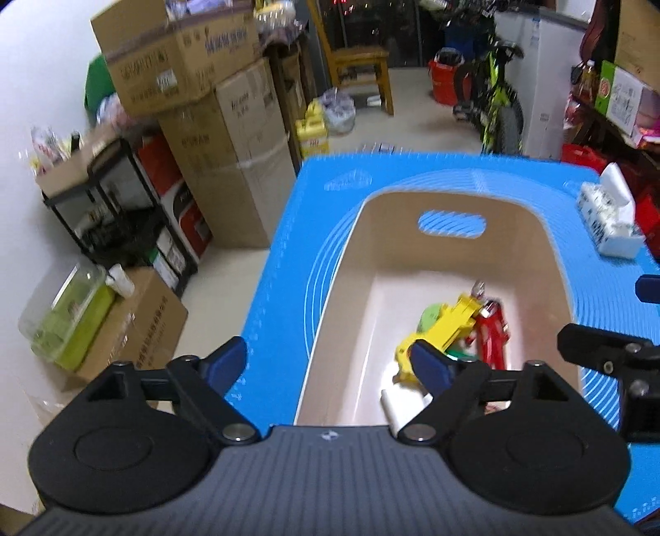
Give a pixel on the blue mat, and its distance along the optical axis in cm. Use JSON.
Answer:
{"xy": [322, 198], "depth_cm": 52.8}

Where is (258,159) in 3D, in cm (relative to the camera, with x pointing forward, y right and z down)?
(93.9, -24.5, -36.0)

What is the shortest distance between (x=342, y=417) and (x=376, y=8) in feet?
10.813

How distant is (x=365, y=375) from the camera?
311 millimetres

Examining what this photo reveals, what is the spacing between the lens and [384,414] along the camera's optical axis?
276mm

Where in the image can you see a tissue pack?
[611,219]

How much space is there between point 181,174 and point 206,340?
56.3 cm

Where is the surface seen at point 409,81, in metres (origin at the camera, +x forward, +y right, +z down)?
(2.315, 0.684, -1.683)

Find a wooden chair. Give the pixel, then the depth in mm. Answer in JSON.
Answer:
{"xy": [359, 53], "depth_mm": 1575}

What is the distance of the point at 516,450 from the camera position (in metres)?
0.046

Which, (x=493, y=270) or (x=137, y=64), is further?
(x=137, y=64)

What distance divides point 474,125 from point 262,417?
1830 millimetres

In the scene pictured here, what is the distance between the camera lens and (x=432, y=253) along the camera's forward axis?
36.7 centimetres

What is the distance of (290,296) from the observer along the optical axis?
15.60 inches

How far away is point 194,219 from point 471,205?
1033 millimetres

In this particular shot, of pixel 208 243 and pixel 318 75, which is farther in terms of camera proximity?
pixel 318 75

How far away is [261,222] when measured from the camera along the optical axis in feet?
3.426

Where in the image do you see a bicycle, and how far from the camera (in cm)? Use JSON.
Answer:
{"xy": [495, 91], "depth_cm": 81.8}

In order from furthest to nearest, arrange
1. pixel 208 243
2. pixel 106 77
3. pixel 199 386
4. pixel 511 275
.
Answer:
pixel 208 243, pixel 106 77, pixel 511 275, pixel 199 386

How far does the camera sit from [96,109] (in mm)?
801

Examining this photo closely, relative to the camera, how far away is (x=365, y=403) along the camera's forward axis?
29.0cm

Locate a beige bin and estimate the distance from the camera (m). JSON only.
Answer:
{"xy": [351, 264], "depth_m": 0.295}

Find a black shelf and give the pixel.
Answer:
[120,206]
